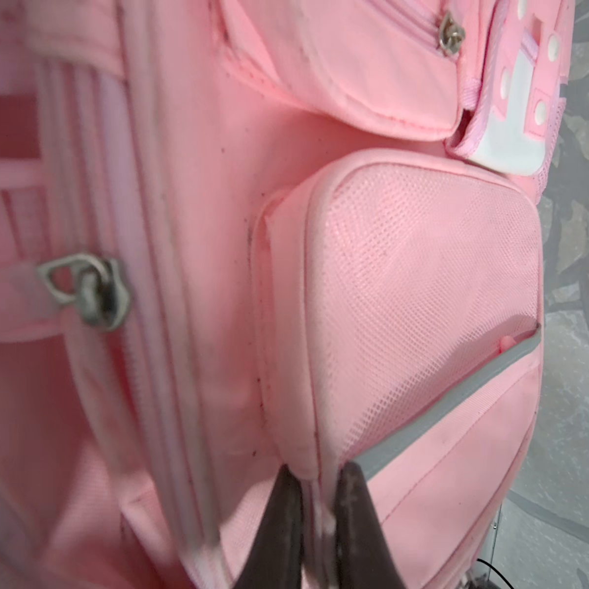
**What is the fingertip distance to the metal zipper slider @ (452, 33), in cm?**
14 centimetres

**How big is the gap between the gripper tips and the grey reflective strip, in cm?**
3 centimetres

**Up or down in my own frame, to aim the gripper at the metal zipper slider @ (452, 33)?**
up

